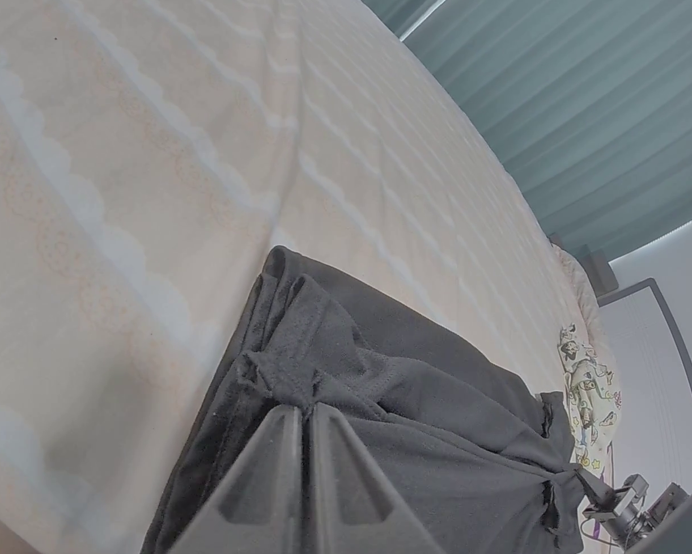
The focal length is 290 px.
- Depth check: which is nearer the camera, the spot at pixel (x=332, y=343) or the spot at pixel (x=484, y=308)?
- Closer: the spot at pixel (x=332, y=343)
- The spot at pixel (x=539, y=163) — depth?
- About 143 cm.
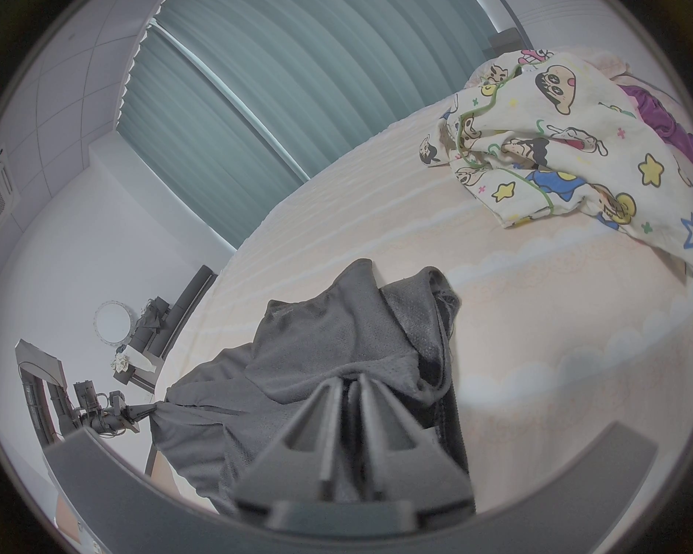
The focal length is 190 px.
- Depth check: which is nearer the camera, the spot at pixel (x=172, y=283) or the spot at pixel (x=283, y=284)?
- Closer: the spot at pixel (x=283, y=284)
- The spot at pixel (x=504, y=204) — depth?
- About 12 cm.
